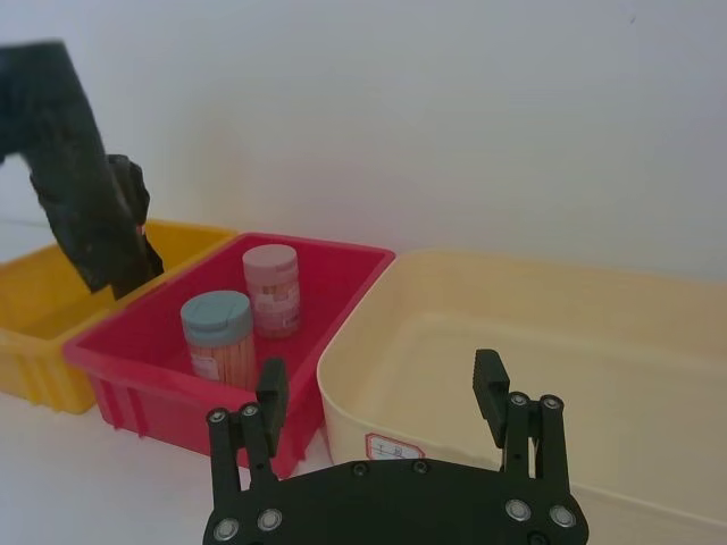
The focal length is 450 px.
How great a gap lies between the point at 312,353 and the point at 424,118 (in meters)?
0.28

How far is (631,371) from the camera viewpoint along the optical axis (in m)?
0.39

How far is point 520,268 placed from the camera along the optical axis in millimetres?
432

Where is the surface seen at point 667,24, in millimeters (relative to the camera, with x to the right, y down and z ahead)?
(237, -195, 347)

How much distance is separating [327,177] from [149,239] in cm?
22.7

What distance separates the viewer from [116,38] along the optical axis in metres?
0.53

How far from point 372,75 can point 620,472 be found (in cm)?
40.5

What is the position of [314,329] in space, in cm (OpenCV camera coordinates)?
(-5.1, 5.7, 44.4)

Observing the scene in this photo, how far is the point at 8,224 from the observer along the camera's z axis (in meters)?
0.71

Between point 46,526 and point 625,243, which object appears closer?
point 46,526

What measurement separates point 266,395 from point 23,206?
0.77 metres

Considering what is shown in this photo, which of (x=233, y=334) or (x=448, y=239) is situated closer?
(x=233, y=334)

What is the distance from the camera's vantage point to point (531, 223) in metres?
0.46

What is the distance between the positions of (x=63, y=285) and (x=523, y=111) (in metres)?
0.50

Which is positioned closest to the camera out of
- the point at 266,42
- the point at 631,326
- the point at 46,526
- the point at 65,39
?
the point at 46,526

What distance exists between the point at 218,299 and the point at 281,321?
0.09 metres

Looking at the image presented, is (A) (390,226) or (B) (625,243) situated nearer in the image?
(B) (625,243)

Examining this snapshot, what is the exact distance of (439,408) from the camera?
0.35 m

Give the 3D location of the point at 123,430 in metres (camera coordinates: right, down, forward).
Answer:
(-0.179, 0.118, 0.328)

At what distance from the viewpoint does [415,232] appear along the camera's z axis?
50.9cm

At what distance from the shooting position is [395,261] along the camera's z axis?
1.365 ft

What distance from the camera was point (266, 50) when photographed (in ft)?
1.57

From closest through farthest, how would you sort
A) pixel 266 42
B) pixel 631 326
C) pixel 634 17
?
pixel 634 17, pixel 631 326, pixel 266 42
